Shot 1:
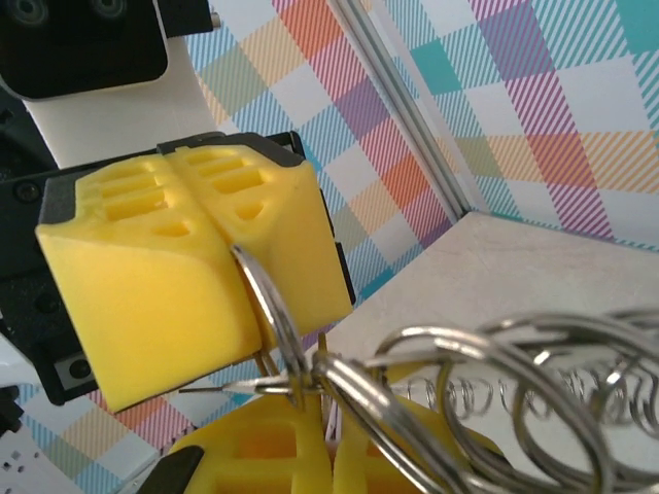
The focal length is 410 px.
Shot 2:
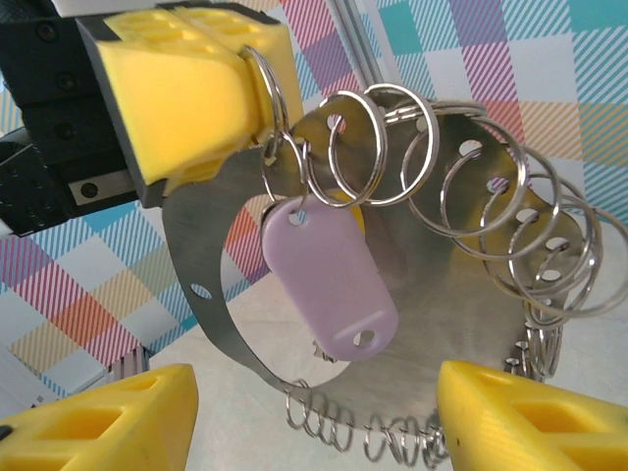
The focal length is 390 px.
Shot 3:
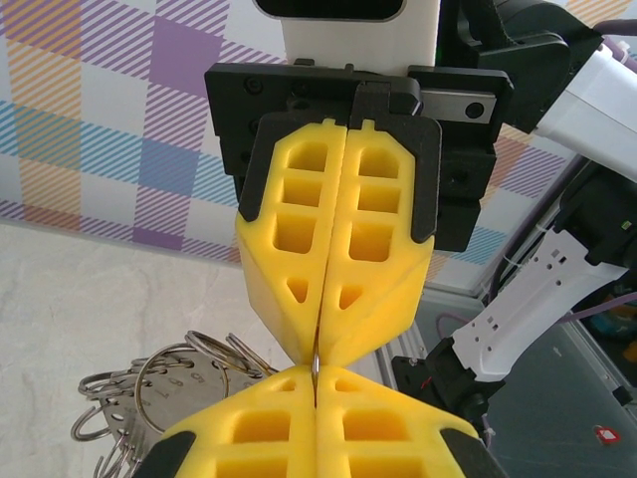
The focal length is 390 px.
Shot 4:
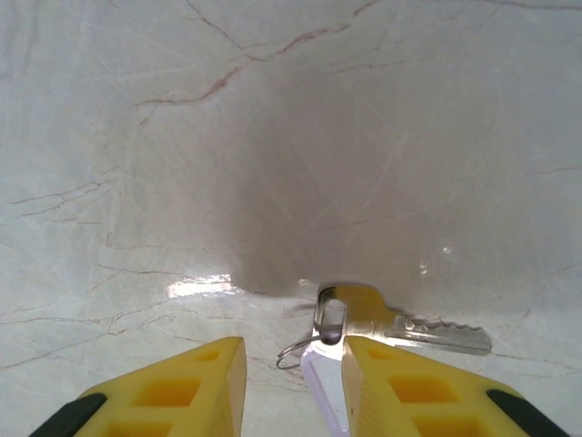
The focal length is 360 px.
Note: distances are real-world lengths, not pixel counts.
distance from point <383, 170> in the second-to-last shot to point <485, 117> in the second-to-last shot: 5.1 cm
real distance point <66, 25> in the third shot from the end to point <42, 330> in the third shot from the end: 78.3 cm
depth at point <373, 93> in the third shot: 11.6 cm
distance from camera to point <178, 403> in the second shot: 8.2 cm
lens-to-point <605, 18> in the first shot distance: 39.8 cm
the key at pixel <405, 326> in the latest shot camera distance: 10.6 cm
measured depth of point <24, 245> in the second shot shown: 66.7 cm
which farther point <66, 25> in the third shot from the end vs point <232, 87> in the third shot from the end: point <66, 25> in the third shot from the end
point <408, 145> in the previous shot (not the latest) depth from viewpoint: 10.6 cm
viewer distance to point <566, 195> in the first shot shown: 60.5 cm
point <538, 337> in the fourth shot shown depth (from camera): 10.2 cm
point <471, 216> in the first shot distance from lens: 82.8 cm
